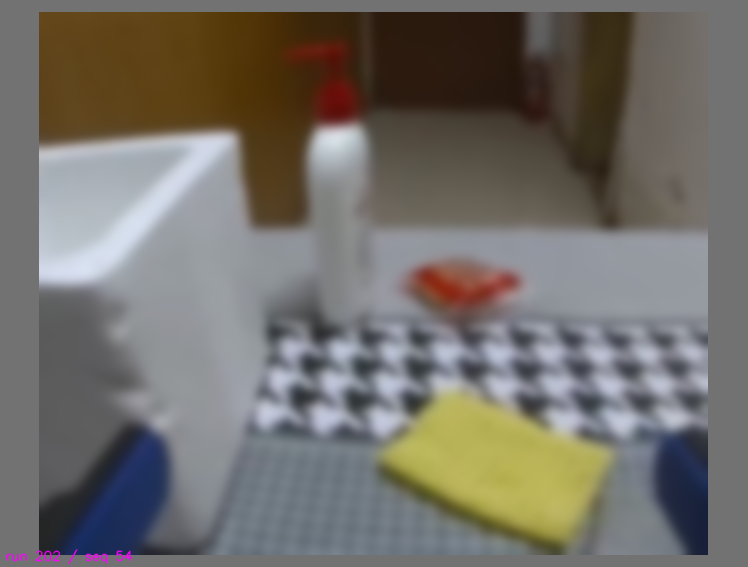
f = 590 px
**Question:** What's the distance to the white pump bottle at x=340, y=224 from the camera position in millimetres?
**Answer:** 392 mm.

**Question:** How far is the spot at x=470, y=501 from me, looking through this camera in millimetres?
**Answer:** 275 mm.

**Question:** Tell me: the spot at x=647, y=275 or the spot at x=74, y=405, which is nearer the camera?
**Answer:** The spot at x=74, y=405.

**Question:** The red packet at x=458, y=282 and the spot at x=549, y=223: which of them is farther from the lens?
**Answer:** The spot at x=549, y=223.

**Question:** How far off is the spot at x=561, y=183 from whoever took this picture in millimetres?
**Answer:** 2663 mm.

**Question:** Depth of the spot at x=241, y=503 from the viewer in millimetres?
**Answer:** 294 mm.

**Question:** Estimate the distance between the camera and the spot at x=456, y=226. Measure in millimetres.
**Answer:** 2310 mm.

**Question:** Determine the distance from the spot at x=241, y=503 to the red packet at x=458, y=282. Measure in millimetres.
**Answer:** 231 mm.

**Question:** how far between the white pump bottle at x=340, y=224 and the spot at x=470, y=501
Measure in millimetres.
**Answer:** 201 mm.

